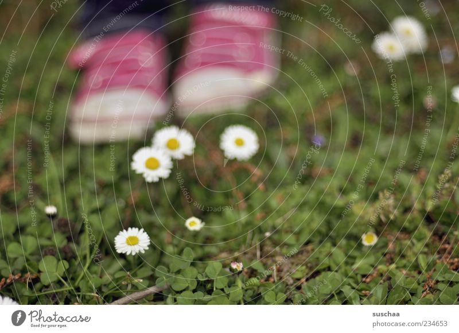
Prompt: I'm curious how wide the pink sneaker seen at x=226, y=59 is. I need it in cm. Roughly is fine.
Response: 6

Prompt: Checking: how far is the brown stick from my camera right now? I need it in cm. Roughly is fine.
Response: 35

Prompt: Which one is less deep in the scene, the white daisy flower seen at x=174, y=142 or the pink sneaker seen at x=226, y=59?
Response: white daisy flower

Prompt: Give an estimate of the distance between the pink sneaker seen at x=226, y=59 and the white daisy flower seen at x=174, y=142. I need it in cm. Roughly is fine.
Response: 9

